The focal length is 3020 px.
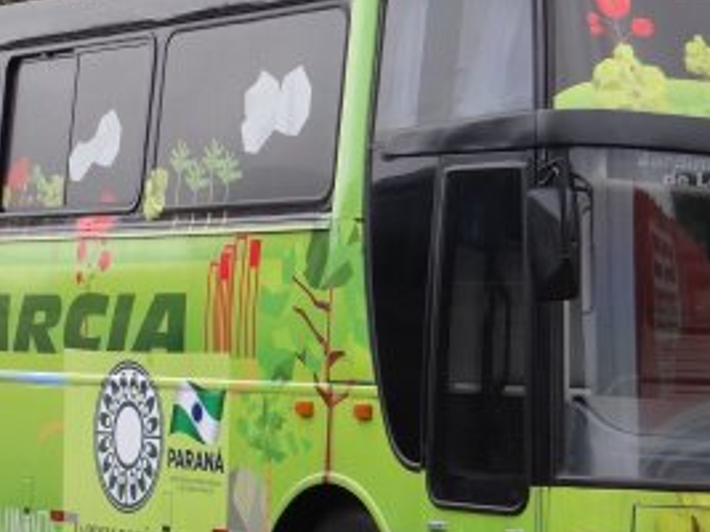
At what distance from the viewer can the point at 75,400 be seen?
1458 centimetres

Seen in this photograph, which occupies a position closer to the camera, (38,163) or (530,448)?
(530,448)

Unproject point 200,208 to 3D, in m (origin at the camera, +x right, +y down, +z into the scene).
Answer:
(-0.69, -0.26, 13.62)

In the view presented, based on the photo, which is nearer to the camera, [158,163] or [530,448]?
[530,448]

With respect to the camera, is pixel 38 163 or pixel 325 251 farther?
pixel 38 163

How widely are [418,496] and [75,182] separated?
3.65 m

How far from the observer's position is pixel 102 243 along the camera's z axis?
47.4 feet

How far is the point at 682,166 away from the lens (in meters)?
11.3

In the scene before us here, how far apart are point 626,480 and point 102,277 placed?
412 centimetres

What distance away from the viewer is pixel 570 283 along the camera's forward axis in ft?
35.9

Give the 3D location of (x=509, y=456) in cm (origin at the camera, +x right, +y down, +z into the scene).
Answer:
(58, 71, 1132)

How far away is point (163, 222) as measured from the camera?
1392 centimetres

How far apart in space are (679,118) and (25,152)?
490 cm

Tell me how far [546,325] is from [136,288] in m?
3.44

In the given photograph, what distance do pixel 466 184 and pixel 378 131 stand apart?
0.74 metres

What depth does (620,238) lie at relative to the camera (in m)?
11.2

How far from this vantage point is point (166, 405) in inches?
543

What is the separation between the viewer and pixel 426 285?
11.8 metres

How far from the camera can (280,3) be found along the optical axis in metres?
13.2

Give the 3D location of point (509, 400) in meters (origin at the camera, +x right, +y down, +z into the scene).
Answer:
(0.58, 0.50, 11.31)

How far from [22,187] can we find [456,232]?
13.7 ft
